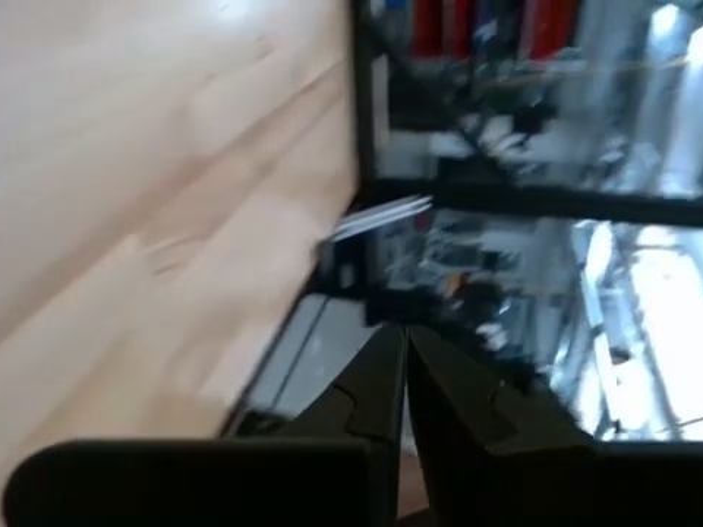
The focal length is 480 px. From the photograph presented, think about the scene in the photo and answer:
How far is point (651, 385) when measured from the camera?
352.0 cm

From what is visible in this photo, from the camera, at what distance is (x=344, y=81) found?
1.948 feet

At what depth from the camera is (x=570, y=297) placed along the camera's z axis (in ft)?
14.473

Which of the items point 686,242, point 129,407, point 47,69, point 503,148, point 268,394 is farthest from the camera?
point 503,148

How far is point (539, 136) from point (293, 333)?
3871 mm

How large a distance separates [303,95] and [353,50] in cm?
17.5

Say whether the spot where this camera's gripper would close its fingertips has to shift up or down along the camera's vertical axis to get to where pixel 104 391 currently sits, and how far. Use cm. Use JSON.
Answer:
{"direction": "down", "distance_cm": 4.9}

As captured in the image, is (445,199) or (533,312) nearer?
(445,199)

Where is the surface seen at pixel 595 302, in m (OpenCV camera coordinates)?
(2.209, 0.352, 4.222)

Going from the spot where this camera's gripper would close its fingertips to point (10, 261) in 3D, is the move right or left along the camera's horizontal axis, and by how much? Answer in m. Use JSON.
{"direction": "left", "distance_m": 0.152}

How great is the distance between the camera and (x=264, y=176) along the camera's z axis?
41.1 cm

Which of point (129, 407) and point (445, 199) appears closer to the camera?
point (129, 407)

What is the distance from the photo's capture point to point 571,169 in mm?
3895

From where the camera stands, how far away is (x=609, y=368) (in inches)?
150.51

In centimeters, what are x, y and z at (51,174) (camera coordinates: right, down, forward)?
(-13.0, -3.8, 20.8)

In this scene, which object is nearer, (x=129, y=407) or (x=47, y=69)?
(x=47, y=69)

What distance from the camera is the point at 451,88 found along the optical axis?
379.4 cm

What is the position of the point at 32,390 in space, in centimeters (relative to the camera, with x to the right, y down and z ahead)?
(-14.2, 5.7, 21.2)

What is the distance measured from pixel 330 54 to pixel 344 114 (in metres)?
0.094

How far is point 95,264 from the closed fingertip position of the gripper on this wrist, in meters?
0.192

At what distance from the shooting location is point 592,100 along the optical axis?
3.672 m

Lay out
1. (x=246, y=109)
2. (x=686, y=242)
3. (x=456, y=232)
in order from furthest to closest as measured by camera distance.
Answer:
(x=456, y=232) > (x=686, y=242) > (x=246, y=109)

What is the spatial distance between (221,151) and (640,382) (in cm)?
418.1

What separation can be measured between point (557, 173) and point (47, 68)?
424.4cm

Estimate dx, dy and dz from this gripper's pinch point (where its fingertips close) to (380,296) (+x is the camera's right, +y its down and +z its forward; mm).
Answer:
(39, 39, 746)

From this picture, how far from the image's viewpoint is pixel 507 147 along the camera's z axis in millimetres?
3941

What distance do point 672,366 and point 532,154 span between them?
1.940 meters
